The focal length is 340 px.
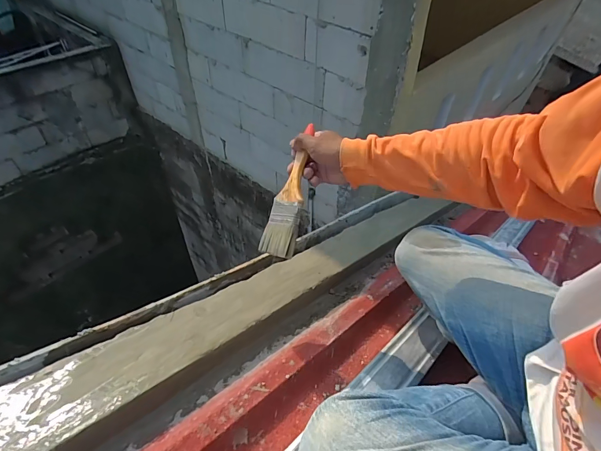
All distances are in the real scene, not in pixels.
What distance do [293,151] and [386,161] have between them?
152 millimetres

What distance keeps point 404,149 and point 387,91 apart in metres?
1.268

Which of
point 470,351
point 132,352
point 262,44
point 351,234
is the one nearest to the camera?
point 132,352

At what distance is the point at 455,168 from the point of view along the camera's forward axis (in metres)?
0.411

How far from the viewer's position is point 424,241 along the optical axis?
22.78 inches

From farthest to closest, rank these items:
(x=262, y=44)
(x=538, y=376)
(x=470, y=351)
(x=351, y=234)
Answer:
(x=262, y=44), (x=351, y=234), (x=470, y=351), (x=538, y=376)

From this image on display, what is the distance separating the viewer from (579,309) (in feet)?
0.826

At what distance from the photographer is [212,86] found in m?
2.662

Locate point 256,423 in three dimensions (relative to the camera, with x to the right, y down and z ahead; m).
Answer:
(-0.058, 0.259, 0.448)

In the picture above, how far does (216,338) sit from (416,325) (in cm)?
37.9

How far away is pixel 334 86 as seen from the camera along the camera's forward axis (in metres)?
1.777

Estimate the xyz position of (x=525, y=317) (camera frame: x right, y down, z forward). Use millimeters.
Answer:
(297, 122, 453)

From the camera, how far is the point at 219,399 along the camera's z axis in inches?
17.80

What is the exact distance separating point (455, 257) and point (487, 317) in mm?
96

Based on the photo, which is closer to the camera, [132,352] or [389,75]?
[132,352]

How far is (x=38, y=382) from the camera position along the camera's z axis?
0.400 metres

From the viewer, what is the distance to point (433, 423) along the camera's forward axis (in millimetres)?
367

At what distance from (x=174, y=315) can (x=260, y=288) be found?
15.2 centimetres

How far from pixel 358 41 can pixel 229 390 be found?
1.565 metres

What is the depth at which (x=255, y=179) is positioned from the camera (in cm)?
293.3

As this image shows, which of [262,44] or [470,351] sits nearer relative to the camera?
[470,351]

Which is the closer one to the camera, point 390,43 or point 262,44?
point 390,43

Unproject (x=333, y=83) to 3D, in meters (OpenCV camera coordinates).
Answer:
(0.169, -0.737, 1.782)
